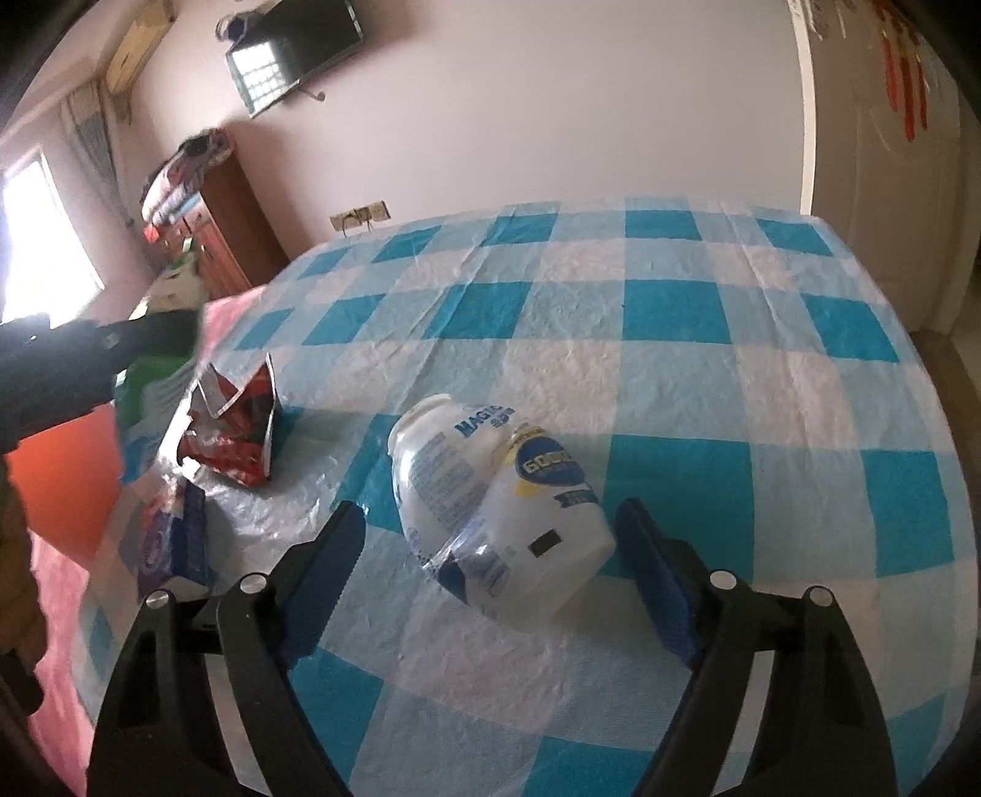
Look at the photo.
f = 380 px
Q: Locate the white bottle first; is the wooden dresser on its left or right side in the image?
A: left
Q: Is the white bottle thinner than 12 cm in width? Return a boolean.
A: true
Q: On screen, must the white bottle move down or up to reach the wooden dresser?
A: up
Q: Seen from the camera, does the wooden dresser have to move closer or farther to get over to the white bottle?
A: closer
